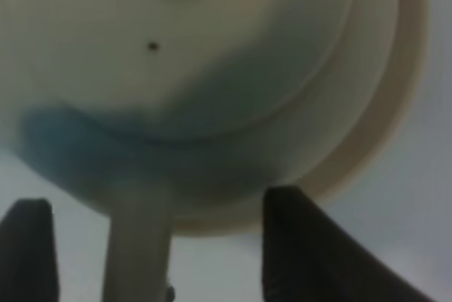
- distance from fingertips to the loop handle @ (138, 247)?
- The distance separating the loop handle @ (138, 247) from the fingertips is 0.7 cm.
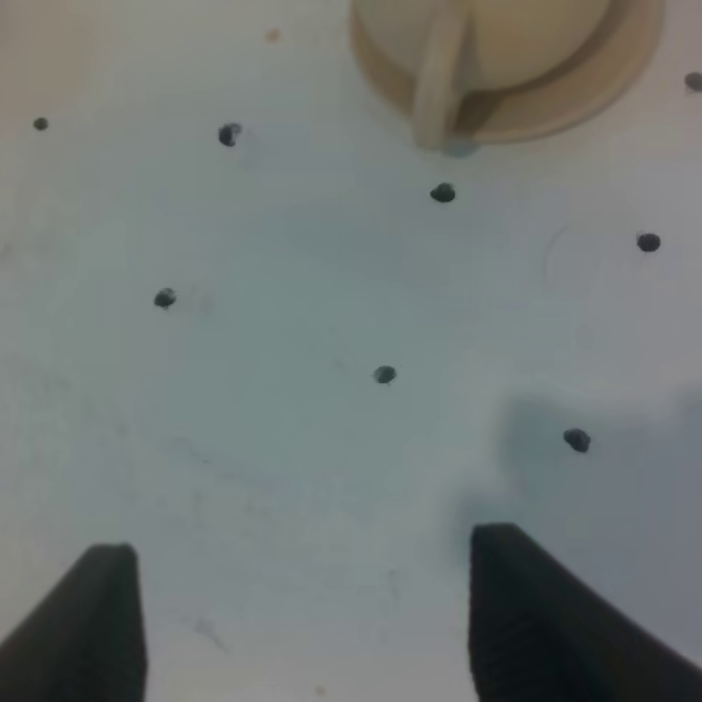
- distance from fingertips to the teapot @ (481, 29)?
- The distance separating the teapot @ (481, 29) from the fingertips is 21.3 cm.
